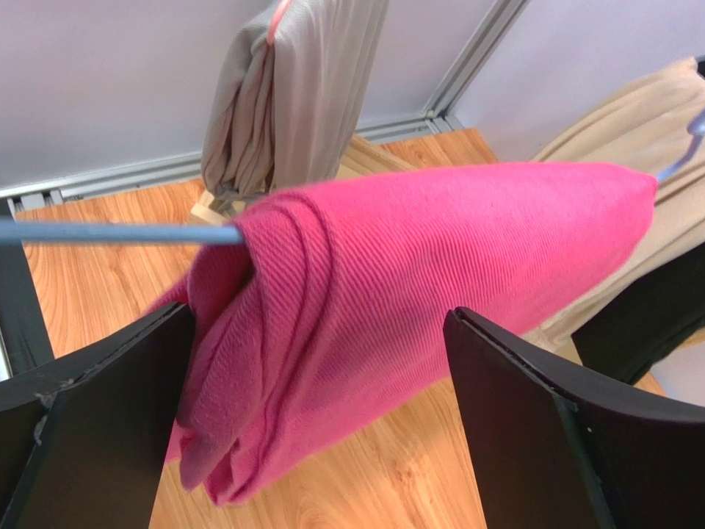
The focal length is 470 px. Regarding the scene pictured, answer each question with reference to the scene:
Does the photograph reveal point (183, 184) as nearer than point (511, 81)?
Yes

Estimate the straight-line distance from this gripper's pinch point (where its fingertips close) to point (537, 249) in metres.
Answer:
0.09

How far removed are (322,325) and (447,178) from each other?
0.07 metres

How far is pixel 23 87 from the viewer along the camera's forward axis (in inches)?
17.30

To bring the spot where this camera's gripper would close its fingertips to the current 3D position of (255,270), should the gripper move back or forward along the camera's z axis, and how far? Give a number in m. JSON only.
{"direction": "back", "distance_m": 0.031}

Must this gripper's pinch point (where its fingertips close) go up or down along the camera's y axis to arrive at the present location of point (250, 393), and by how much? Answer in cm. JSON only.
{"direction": "down", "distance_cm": 1.8}

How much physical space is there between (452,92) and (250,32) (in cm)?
61.9

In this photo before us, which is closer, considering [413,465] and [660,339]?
[660,339]

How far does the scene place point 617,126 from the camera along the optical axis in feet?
1.44

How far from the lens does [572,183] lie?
21.1 centimetres

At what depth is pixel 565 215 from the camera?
0.640 feet

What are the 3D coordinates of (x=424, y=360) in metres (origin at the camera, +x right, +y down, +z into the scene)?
(0.025, 0.034, 0.169)

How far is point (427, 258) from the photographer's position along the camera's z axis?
0.14 metres

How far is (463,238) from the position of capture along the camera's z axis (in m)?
0.15

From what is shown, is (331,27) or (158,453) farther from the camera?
(331,27)

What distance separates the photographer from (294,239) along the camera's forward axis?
0.12 meters

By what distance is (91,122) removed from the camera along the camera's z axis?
0.52m

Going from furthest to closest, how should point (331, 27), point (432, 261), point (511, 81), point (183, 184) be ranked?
point (511, 81)
point (183, 184)
point (331, 27)
point (432, 261)

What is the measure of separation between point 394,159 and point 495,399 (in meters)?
0.58

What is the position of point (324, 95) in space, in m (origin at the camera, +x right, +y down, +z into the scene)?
(-0.022, -0.133, 0.371)

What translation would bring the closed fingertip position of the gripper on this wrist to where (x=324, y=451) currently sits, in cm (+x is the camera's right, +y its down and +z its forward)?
(-1.8, 17.3, 33.0)

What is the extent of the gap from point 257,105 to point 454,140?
52.3 centimetres

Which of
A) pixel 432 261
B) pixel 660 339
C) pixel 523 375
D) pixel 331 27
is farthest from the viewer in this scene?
pixel 660 339

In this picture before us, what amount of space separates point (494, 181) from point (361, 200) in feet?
0.22

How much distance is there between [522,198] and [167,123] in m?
0.52

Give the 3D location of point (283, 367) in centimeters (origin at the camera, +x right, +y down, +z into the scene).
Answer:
(-1.9, 2.8, 12.8)

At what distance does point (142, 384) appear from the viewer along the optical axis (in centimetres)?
10.8
